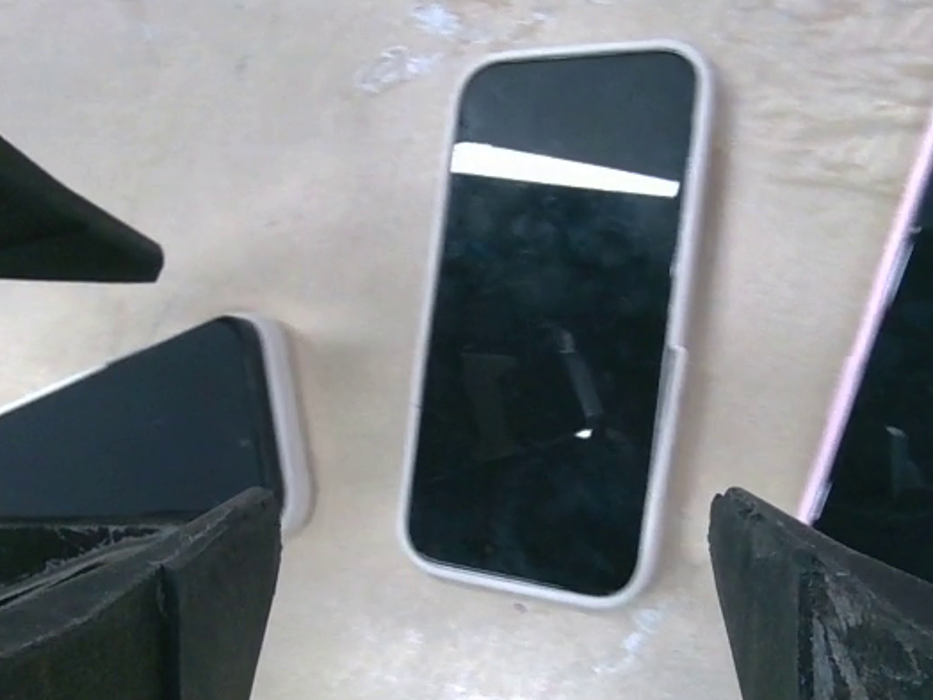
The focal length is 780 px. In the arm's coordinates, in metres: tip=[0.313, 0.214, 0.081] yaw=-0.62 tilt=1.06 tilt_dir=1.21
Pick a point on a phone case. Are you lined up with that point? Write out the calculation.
Phone case: pixel (673, 369)
Where the gripper would land if it went straight down: (592, 506)
Error right in the picture ≈ 0.022 m
Error up in the picture ≈ 0.034 m
Picture right, in the arm's axes = (cos(yaw), sin(yaw)) = (cos(-0.62), sin(-0.62)) = (0.814, -0.581)
Picture up, in the arm's axes = (-sin(yaw), cos(yaw)) = (0.581, 0.814)
Move = error right * picture right + error up * picture up = 0.022 * (0.814, -0.581) + 0.034 * (0.581, 0.814) = (0.038, 0.015) m
Goal = tip + move = (0.313, 0.214) + (0.038, 0.015) = (0.351, 0.229) m
Length of the move = sqrt(0.038^2 + 0.015^2) = 0.041 m
Lined up (within 0.02 m)? 0.041 >= 0.02, so no
